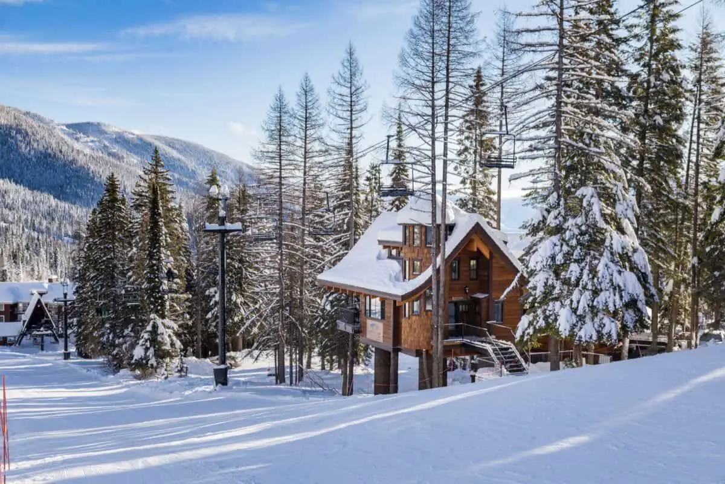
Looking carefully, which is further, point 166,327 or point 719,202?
point 166,327

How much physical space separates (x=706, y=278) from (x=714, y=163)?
657cm

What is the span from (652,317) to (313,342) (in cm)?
2116

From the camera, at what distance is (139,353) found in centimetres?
2802

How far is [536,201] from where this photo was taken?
21781 mm

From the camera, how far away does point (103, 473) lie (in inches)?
324

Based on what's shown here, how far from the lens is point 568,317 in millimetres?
16891

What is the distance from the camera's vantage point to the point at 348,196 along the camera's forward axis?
32938mm

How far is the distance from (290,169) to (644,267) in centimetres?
1855

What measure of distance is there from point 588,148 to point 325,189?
18.3 meters

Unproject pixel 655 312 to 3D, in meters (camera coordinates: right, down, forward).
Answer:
(13.58, 3.27, 24.11)

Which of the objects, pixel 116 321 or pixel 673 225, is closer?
pixel 673 225

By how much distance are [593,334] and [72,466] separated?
1455cm

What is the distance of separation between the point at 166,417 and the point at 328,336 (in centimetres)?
1745

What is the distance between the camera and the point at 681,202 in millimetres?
23312

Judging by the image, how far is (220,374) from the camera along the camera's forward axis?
18938 millimetres

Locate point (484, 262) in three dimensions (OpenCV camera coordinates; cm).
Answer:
(558, 96, 2381)

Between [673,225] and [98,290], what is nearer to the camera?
[673,225]

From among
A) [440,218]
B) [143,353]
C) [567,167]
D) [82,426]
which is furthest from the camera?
[143,353]

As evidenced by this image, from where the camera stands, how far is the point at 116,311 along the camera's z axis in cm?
3525

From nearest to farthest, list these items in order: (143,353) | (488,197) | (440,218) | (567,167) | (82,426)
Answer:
(82,426)
(567,167)
(440,218)
(143,353)
(488,197)

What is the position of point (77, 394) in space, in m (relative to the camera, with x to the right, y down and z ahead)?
(-10.03, 5.35, 18.30)

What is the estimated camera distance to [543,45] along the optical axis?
17.5 metres
